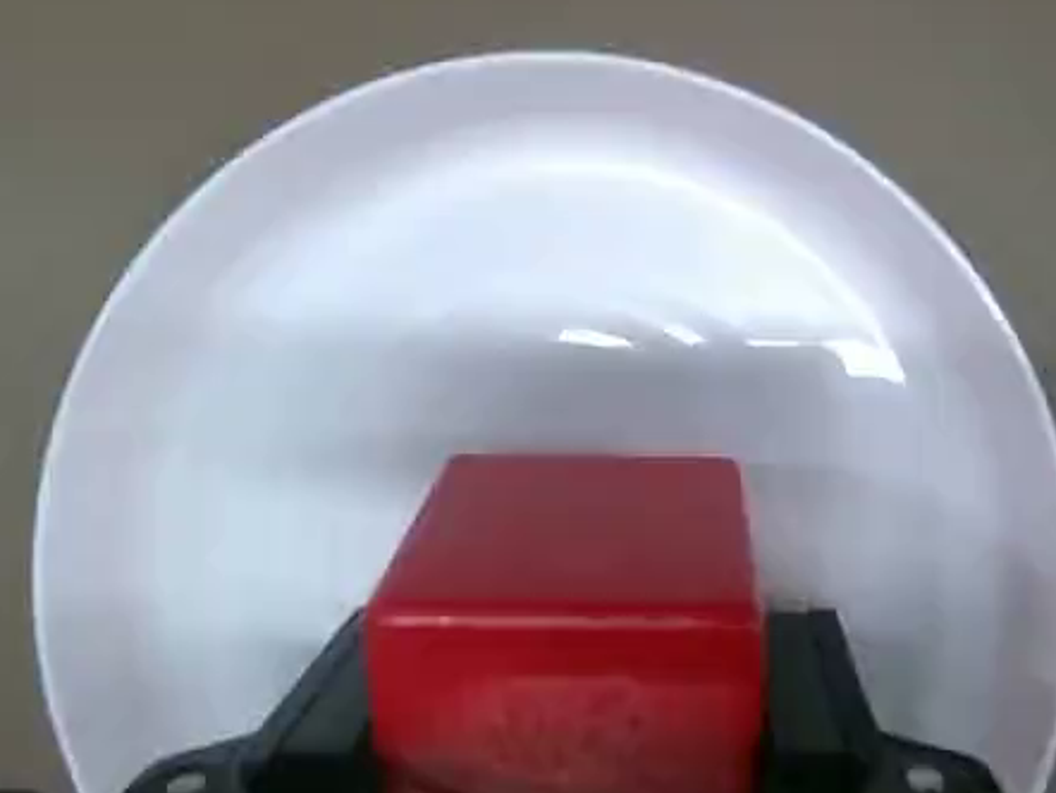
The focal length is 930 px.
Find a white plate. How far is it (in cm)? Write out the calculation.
Location: (505, 251)
Endpoints: (56, 428), (1052, 428)
Apparent span = 1052 - 56 = 996 px
Real span ≈ 18.0 cm
Depth = focal length × real span / apparent span = 930 × 18.0 / 996 = 16.8 cm
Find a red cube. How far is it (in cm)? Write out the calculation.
Location: (562, 629)
Endpoints: (371, 685), (760, 685)
Apparent span = 760 - 371 = 389 px
Real span ≈ 4.7 cm
Depth = focal length × real span / apparent span = 930 × 4.7 / 389 = 11.2 cm
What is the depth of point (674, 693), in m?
0.111
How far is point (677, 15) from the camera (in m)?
0.177
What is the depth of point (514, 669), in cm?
11.0
